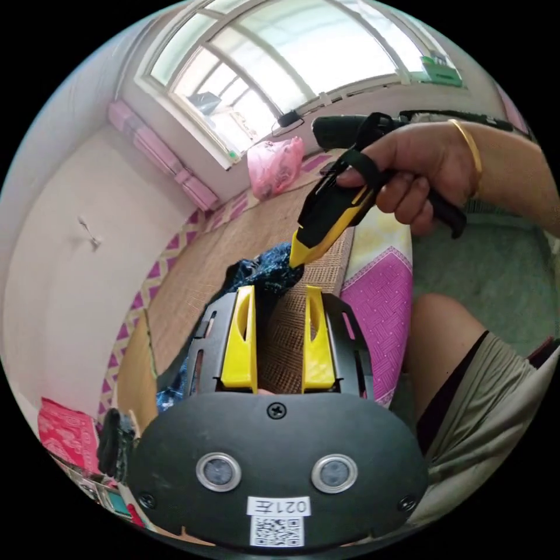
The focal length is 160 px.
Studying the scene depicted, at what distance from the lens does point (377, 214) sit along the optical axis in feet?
1.33
